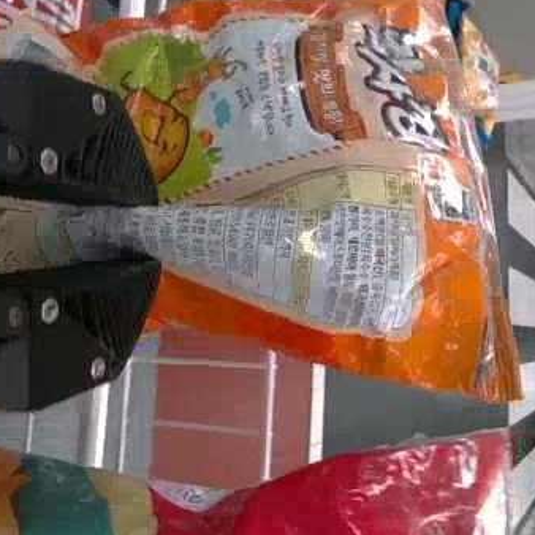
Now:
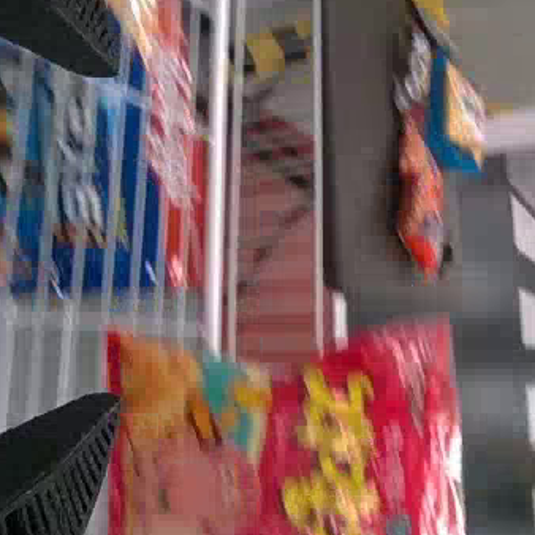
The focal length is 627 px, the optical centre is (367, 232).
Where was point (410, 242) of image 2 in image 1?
hidden
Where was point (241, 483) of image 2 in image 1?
out of view
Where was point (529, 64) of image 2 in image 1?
out of view
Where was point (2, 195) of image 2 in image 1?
out of view
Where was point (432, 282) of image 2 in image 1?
hidden
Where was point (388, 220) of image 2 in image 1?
hidden
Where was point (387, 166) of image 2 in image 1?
hidden
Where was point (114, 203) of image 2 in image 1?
out of view
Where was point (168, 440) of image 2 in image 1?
out of view
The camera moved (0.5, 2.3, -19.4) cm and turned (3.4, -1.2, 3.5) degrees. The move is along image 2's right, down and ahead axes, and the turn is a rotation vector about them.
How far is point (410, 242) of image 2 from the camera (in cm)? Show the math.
In image 1: hidden, so can't triangulate
Depth ≈ 129.0 cm
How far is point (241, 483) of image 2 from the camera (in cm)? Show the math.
In image 1: out of view, so can't triangulate
Depth ≈ 35.3 cm
